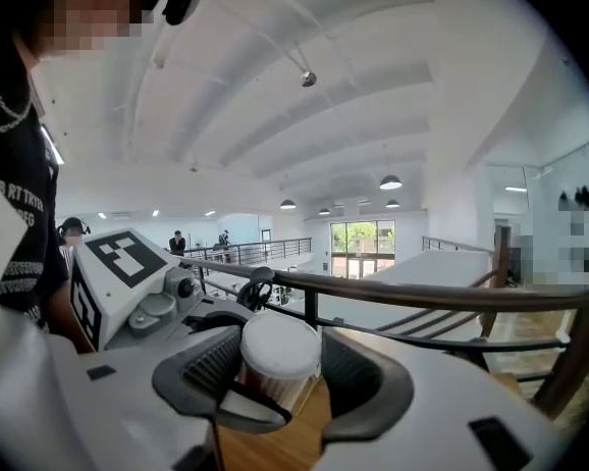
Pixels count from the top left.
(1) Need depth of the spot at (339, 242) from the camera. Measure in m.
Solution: 6.12m
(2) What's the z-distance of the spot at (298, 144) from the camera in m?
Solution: 3.72m
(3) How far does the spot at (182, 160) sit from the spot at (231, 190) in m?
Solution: 1.87m
